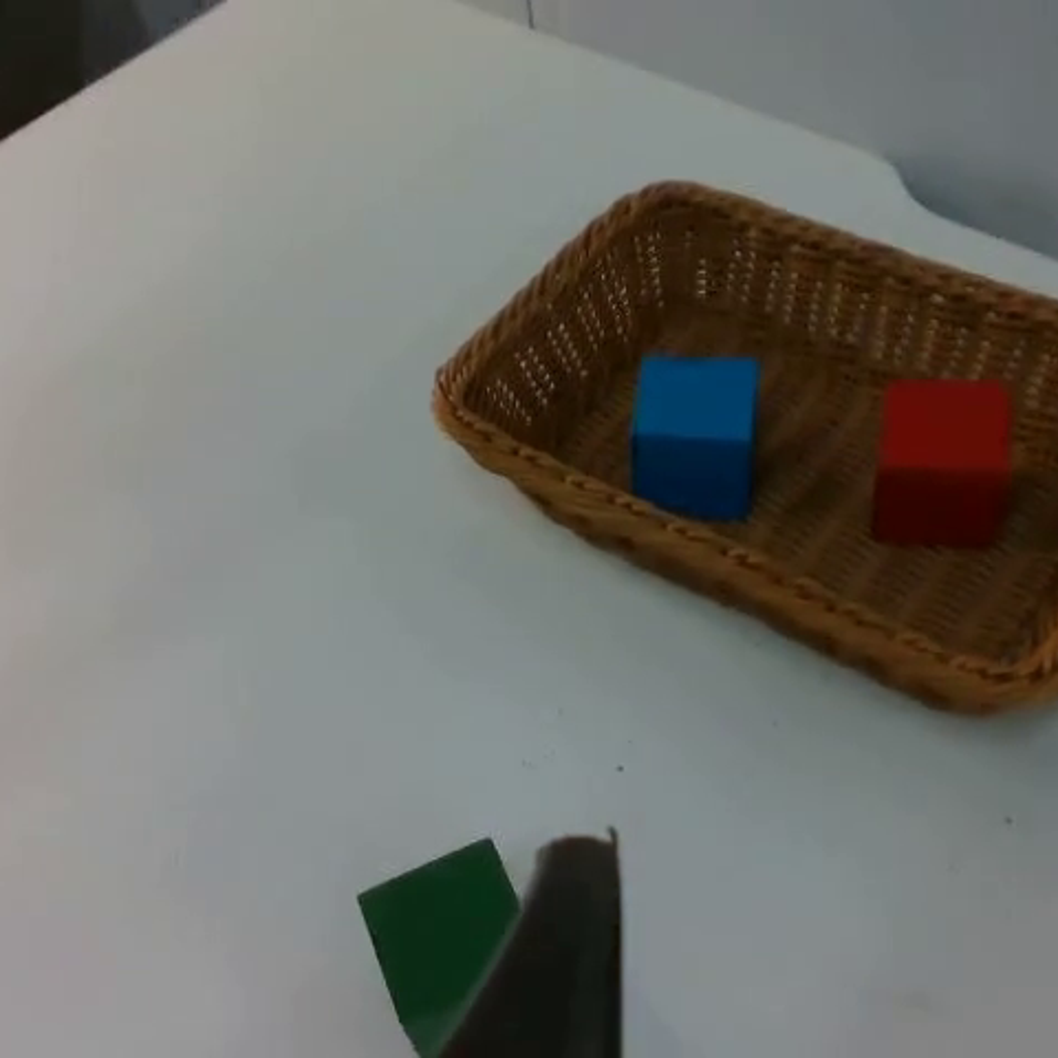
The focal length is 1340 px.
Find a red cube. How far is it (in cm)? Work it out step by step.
Location: (944, 441)
Edge pixels: (942, 382), (942, 545)
Apparent size = 545 - 382 = 163 px
Real size ≈ 6.7 cm
Depth = focal length · real size / apparent size = 1340 · 6.7 / 163 = 55.1 cm
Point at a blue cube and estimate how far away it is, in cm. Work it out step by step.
Location: (695, 406)
Edge pixels: (632, 433), (753, 440)
Apparent size = √((753 - 632)² + (440 - 433)²) = 121 px
Real size ≈ 4.9 cm
Depth = focal length · real size / apparent size = 1340 · 4.9 / 121 = 54.3 cm
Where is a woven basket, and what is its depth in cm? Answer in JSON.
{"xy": [691, 270], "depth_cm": 66.0}
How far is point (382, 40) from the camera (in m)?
0.890
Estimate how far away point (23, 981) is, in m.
0.499
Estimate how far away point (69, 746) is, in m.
0.562
